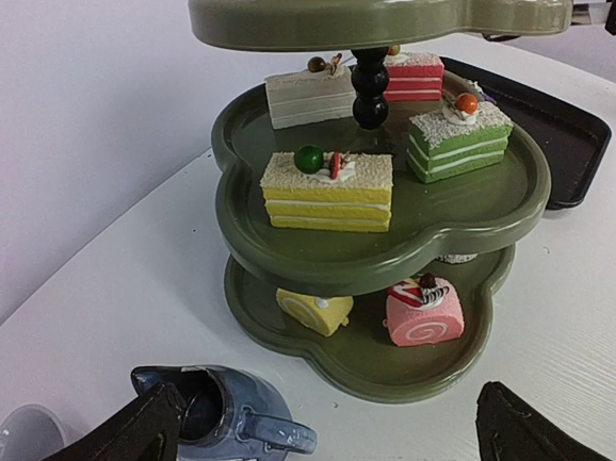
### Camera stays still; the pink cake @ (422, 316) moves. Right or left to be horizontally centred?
left

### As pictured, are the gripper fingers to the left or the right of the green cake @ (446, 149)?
left

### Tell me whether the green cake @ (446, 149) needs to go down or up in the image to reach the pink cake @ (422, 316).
down

